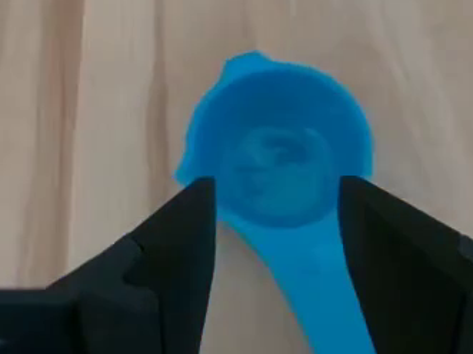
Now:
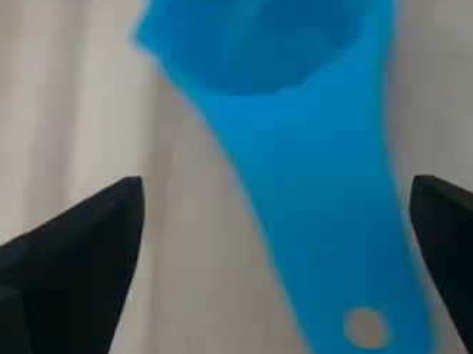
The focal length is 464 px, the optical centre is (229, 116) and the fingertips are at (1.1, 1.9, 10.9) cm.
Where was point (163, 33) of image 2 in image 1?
[198, 167]
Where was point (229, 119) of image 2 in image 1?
[270, 243]
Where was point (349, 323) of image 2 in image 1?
out of view
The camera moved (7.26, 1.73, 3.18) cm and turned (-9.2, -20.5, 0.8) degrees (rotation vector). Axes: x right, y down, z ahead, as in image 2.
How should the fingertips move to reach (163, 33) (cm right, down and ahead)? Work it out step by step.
Match in image 1: (198, 167)
Lens distortion: small
Without the rotation = (198, 167) rotated by (9.2, 20.5, -0.8) degrees = (368, 91)
Parallax in x = 368 - 163 = 205 px
Pixels from centre = 368 - 229 = 139 px
Depth = (focal length · move right - pixels from centre · move ahead) / parallax = (464 · 7.26 - 139 · 3.18) / 205 = (3368.64 - 442.02) / 205 = 2926.62 / 205 = 14.3 cm
Right of the camera = (x - centre x) · depth / focal length = (163 - 229) · 14.3 / 464 = -2.0 cm
Down from the camera = (y - centre y) · depth / focal length = (33 - 116) · 14.3 / 464 = -2.6 cm
Offset = (right, down, depth) - fingertips = (-2.0, -2.6, 14.3) - (1.1, 1.9, 10.9) = (-3.1, -4.5, 3.4) cm
Is that point where the fingertips would close? no
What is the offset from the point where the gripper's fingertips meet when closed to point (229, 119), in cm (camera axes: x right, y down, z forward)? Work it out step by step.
Match in image 1: (270, 243)
Lens distortion: small
Without the rotation = (270, 243) rotated by (9.2, 20.5, -0.8) degrees = (448, 172)
Parallax in x = 448 - 229 = 219 px
Pixels from centre = 448 - 229 = 219 px
Depth = (focal length · move right - pixels from centre · move ahead) / parallax = (464 · 7.26 - 219 · 3.18) / 219 = (3368.64 - 696.42) / 219 = 2672.22 / 219 = 12.2 cm
Right of the camera = (x - centre x) · depth / focal length = (229 - 229) · 12.2 / 464 = 0.0 cm
Down from the camera = (y - centre y) · depth / focal length = (119 - 116) · 12.2 / 464 = 0.1 cm
Offset = (right, down, depth) - fingertips = (0.0, 0.1, 12.2) - (1.1, 1.9, 10.9) = (-1.1, -1.8, 1.3) cm
Is that point where the fingertips would close? no
